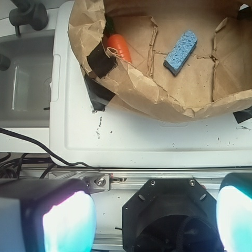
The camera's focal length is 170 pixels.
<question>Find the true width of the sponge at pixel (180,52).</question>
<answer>Looks like 2.7 centimeters.</answer>
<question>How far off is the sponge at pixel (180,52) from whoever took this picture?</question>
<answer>Around 26.7 centimeters.</answer>
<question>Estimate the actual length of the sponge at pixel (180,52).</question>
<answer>My estimate is 6.9 centimeters.</answer>
